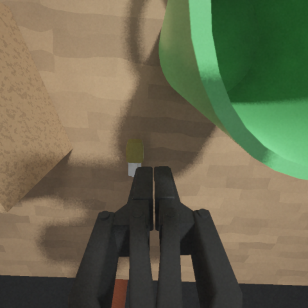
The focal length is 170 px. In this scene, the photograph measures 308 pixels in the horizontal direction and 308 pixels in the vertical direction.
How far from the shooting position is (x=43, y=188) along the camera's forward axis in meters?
0.175

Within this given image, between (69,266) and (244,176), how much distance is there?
0.248m

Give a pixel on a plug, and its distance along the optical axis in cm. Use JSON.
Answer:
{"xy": [134, 155], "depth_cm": 14.5}

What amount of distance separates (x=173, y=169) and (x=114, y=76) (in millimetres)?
95

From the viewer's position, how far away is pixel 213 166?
165mm

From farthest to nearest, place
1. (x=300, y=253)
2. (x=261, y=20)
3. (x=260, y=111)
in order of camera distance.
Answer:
(x=300, y=253) > (x=261, y=20) > (x=260, y=111)

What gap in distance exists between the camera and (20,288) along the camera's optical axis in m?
1.430

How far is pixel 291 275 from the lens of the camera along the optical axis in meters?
0.245

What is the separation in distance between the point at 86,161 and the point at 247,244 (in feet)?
0.713

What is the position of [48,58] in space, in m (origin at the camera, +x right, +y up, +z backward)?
(-0.076, 0.069, -0.124)

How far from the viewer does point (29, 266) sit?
0.754 feet

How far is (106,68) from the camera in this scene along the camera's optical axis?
0.417 ft

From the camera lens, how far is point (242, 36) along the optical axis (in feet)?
0.379

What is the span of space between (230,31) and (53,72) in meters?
0.129

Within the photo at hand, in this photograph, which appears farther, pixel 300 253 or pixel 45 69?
pixel 300 253

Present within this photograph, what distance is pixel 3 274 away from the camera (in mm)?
237

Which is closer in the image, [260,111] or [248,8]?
[260,111]

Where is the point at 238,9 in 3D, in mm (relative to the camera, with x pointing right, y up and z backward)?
(54, 92, -109)
